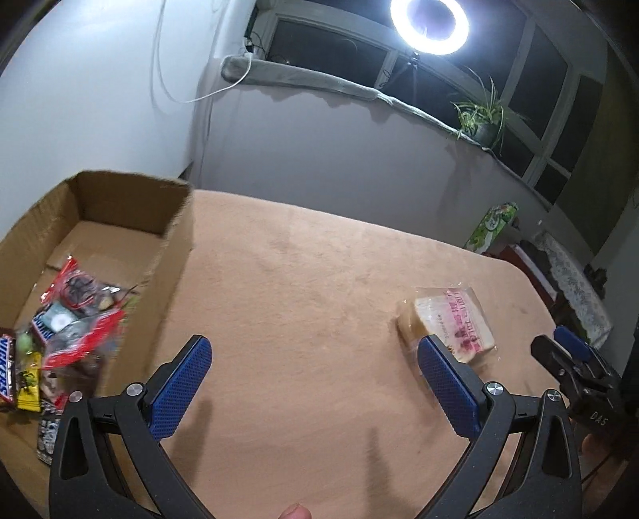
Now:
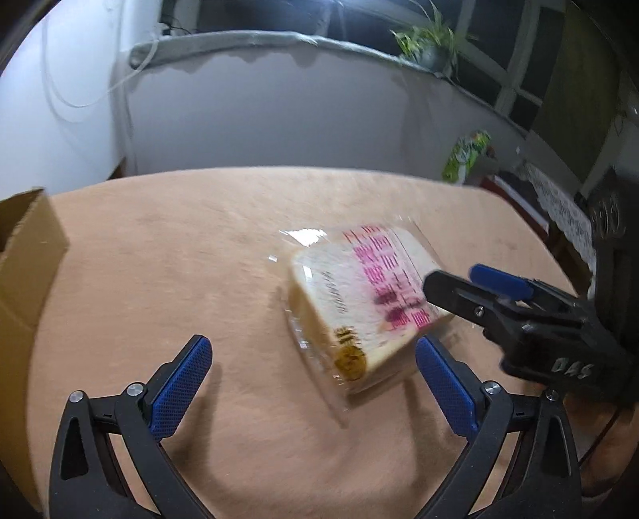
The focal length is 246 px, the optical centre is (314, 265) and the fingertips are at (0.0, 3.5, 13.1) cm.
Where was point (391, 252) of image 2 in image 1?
[464, 307]
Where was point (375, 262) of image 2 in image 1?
[457, 312]
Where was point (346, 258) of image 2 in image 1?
[445, 307]
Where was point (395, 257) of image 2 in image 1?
[466, 310]
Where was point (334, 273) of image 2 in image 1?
[442, 315]
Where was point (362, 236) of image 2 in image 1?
[451, 295]
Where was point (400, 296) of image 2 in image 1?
[468, 334]
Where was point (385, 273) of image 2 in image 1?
[462, 319]
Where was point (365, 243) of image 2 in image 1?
[453, 299]
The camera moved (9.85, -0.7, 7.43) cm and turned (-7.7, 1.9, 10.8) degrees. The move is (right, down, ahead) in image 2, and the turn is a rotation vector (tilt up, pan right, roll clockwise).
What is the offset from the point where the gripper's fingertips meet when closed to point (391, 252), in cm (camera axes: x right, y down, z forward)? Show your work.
Same point in image 1: (464, 307)
Lens distortion: too large to triangulate
Estimated depth ≈ 14.3 cm
Right of the camera ≈ 4.7 cm
Down from the camera ≈ -0.8 cm
Offset = (right, down, depth) − fingertips = (4.7, -0.8, 14.3) − (0.0, 3.5, 13.1) = (4.7, -4.3, 1.2) cm
If I closed now, would that point be between the fingertips? no
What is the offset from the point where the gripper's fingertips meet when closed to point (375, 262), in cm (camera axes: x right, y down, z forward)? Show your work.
Same point in image 1: (457, 312)
Lens distortion: too large to triangulate
Estimated depth ≈ 13.3 cm
Right of the camera = (x − centre x) × depth ÷ focal length = (375 − 314) × 13.3 ÷ 246 = 3.3 cm
Down from the camera = (y − centre y) × depth ÷ focal length = (262 − 265) × 13.3 ÷ 246 = -0.2 cm
Offset = (right, down, depth) − fingertips = (3.3, -0.2, 13.3) − (0.0, 3.5, 13.1) = (3.3, -3.7, 0.2) cm
If I closed now, would that point be between the fingertips? no
